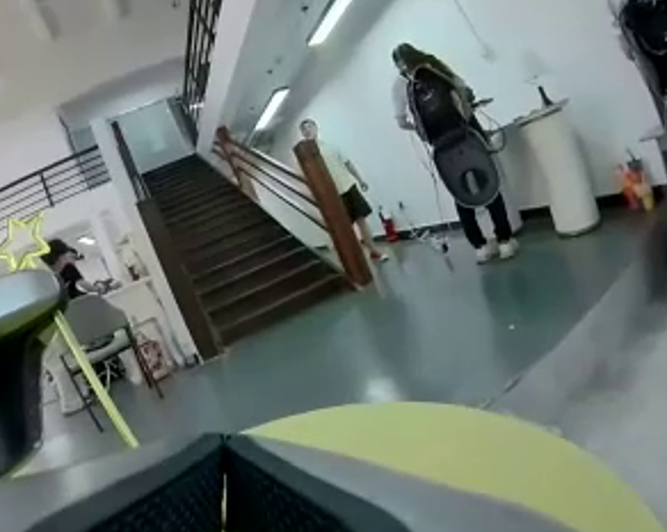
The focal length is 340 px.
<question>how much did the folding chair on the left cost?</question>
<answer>can't tell from the photo</answer>
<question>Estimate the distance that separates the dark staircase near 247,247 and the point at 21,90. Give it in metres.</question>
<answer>6.04 meters</answer>
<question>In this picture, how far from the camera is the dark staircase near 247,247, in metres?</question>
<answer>3.26 meters</answer>
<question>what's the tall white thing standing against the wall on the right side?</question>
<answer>a white cylindrical pedestal</answer>
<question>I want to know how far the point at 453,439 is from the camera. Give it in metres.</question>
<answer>0.35 meters</answer>
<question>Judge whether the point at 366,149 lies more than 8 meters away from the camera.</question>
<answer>no</answer>
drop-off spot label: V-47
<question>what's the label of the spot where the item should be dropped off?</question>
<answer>V-47</answer>
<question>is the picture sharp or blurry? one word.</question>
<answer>blurry</answer>
